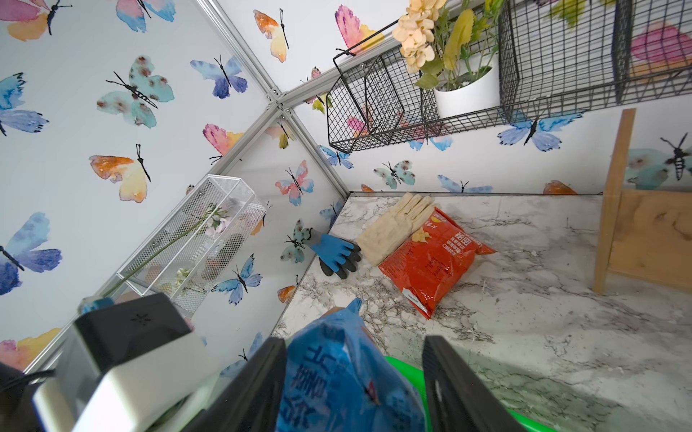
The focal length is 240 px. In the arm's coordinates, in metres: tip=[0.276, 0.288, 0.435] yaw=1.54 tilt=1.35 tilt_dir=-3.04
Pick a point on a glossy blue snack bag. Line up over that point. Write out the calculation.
Glossy blue snack bag: pixel (347, 392)
Where the gripper would land: (349, 352)
Gap right in the image: about -0.003 m
Gap up in the image: about -0.012 m
Image right, in the arm's axes = (cos(yaw), sin(yaw)) = (cos(1.54), sin(1.54)) = (0.031, 1.000)
Image up, in the arm's axes = (-sin(yaw), cos(yaw)) = (-1.000, 0.031)
Move = gap right * image right + gap up * image up = -0.003 * (0.031, 1.000) + (-0.012) * (-1.000, 0.031) = (0.012, -0.003) m
New position = tip + move = (0.276, 0.288) + (0.012, -0.003) = (0.288, 0.285) m
Distance to move = sqrt(0.012^2 + (-0.003)^2) = 0.012 m
Lined up to begin with (within 0.02 m)? 0.012 < 0.02, so yes
